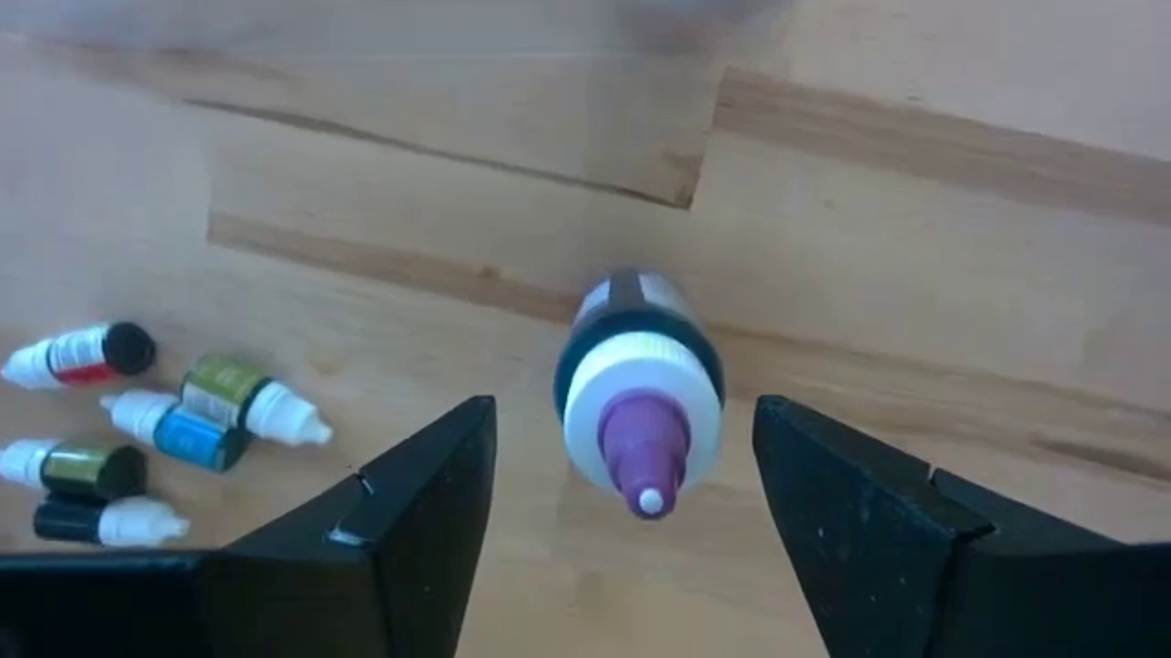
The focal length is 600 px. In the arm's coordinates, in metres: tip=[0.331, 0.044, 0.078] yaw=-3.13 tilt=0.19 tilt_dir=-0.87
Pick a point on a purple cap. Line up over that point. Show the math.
Purple cap: pixel (644, 403)
Going straight down, the gripper lands at: (641, 430)
Offset right in the image ~ 0.000 m
Offset up in the image ~ 0.009 m
Image right, in the arm's axes = (cos(yaw), sin(yaw)) = (cos(-3.13), sin(-3.13)) = (-1.000, -0.012)
Image up, in the arm's axes = (-sin(yaw), cos(yaw)) = (0.012, -1.000)
Move = offset right * image right + offset up * image up = 0.000 * (-1.000, -0.012) + 0.009 * (0.012, -1.000) = (0.000, -0.009) m
New position = tip + move = (0.331, 0.044) + (0.000, -0.009) = (0.331, 0.035) m
Length of the move = sqrt(0.000**2 + (-0.009)**2) = 0.009 m
Already lined up (within 0.02 m)? 0.009 < 0.02, so yes
